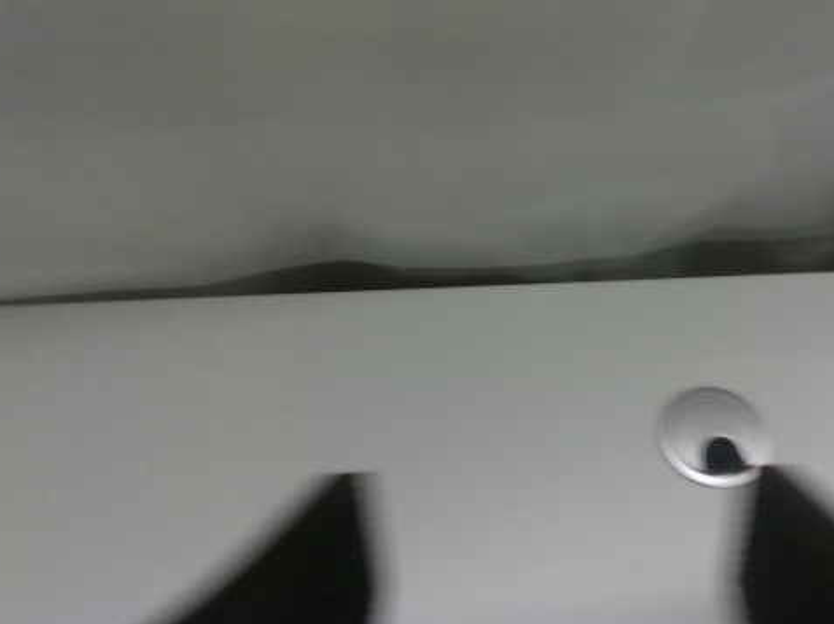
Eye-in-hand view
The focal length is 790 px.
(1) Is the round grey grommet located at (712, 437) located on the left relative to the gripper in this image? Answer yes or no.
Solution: no
